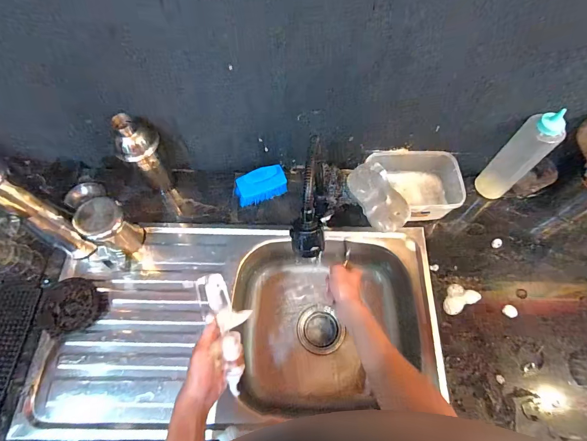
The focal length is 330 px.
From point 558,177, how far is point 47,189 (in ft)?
3.618

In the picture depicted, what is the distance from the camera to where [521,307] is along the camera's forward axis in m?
0.641

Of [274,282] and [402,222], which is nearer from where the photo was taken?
[402,222]

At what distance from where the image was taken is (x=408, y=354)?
645mm

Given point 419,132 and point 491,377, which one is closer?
point 491,377

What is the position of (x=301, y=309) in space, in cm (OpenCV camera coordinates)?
(2.1, 20.7, 75.5)

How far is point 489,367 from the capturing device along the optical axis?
58.8cm

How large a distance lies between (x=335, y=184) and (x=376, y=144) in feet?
0.399

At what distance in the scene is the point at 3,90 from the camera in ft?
2.230

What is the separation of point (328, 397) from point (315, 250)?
1.298ft

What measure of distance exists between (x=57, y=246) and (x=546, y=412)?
0.971 meters

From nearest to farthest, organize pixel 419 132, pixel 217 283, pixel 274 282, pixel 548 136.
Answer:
pixel 217 283 < pixel 548 136 < pixel 419 132 < pixel 274 282

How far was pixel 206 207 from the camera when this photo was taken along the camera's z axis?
29.41 inches

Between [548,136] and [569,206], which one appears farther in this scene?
[569,206]

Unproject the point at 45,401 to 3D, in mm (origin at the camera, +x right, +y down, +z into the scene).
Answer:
(-425, 311, 571)

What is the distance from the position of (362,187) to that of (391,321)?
12.87 inches

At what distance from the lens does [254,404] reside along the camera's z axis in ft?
2.163

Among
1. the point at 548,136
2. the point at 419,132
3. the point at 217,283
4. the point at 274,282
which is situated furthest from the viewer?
the point at 274,282

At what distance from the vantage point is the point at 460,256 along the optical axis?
2.271 feet

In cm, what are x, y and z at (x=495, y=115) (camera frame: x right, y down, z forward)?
(39.6, -20.5, 62.5)

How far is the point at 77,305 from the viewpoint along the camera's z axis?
62.7 cm

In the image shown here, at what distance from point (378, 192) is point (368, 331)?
25.6 centimetres

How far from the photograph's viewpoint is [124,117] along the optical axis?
0.601 m
